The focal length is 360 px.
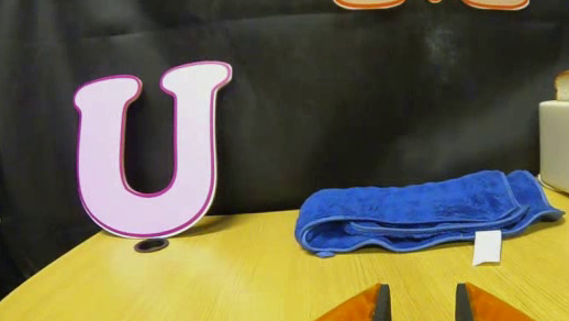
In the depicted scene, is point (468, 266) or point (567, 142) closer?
point (468, 266)

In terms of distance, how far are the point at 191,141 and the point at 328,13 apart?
30.1 centimetres

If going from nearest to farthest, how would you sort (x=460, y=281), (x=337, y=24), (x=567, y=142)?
(x=460, y=281) → (x=567, y=142) → (x=337, y=24)

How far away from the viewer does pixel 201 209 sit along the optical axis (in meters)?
0.511

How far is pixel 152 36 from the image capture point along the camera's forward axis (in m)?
0.541

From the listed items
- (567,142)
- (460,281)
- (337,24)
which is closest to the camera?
(460,281)

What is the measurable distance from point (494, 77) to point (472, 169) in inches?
7.07

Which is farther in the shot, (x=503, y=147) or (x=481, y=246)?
(x=503, y=147)

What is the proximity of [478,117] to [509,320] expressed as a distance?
0.482 m

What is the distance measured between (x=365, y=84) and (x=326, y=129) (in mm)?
98

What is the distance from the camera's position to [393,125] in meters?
0.519

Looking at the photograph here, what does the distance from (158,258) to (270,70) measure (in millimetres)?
341

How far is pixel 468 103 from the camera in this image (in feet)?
1.602

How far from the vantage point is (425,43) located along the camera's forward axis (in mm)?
472

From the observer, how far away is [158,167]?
1.899 ft

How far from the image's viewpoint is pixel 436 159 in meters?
0.521

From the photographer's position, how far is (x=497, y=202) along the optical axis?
37.9 centimetres

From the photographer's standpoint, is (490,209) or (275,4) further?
(275,4)

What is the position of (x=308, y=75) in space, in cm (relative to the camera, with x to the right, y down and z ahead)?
(3.1, -14.4, 51.7)

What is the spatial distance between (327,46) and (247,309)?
1.348 ft

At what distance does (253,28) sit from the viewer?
0.512 m

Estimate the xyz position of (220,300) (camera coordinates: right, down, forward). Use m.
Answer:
(-0.071, 0.144, 0.306)

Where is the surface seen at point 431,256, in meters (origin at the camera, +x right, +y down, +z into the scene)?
(0.142, 0.115, 0.326)
